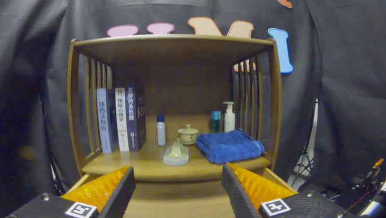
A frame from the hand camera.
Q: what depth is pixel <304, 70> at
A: Approximately 848 mm
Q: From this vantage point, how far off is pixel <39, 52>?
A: Approximately 487 mm
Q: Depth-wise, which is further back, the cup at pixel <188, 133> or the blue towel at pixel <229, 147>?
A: The cup
